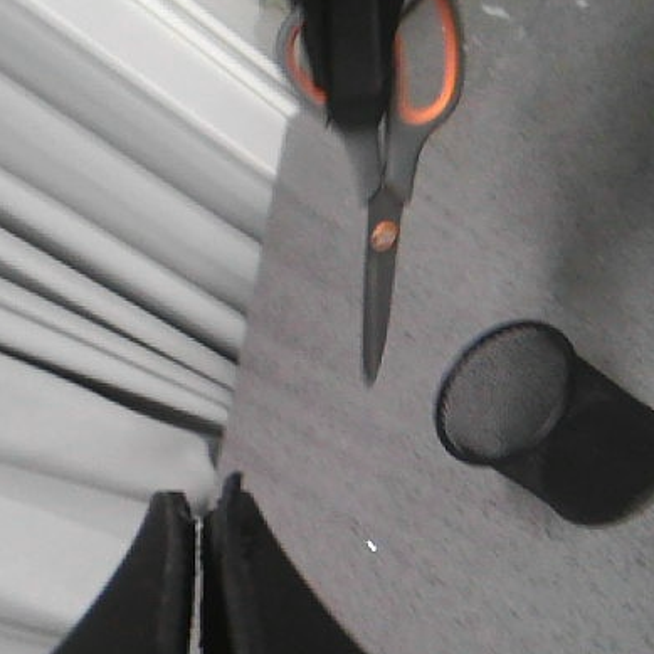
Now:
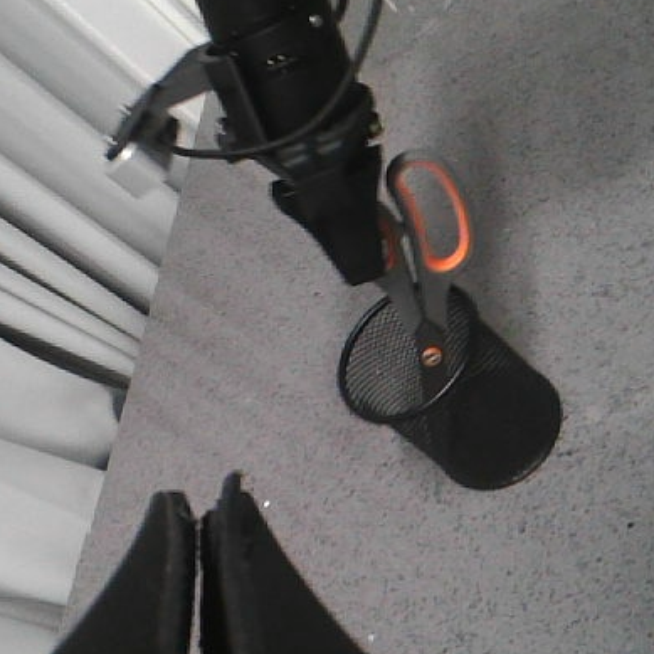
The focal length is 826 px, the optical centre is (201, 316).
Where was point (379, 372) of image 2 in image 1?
[477, 410]
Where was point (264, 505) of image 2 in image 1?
[369, 547]
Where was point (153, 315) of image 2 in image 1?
[244, 363]
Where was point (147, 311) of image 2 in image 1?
[237, 361]
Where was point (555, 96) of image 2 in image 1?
[639, 124]
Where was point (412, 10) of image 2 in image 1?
[485, 49]
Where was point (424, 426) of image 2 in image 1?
[530, 460]
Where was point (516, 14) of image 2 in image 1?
[592, 45]
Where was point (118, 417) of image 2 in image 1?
[215, 465]
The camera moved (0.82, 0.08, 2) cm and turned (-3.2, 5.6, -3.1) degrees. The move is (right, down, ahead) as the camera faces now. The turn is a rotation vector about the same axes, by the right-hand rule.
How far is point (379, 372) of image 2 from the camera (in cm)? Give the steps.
In image 1: (477, 410)
Lens distortion: small
Without the rotation = (477, 410) rotated by (3.2, -5.6, 3.1) degrees = (385, 374)
Parallax in x = 385 - 379 = 6 px, too small to triangulate
Estimated depth ≈ 46.5 cm
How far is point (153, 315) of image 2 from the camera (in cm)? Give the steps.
In image 1: (244, 363)
Lens distortion: small
Without the rotation = (244, 363) rotated by (3.2, -5.6, 3.1) degrees = (162, 317)
Parallax in x = 162 - 153 = 9 px, too small to triangulate
Estimated depth ≈ 87.4 cm
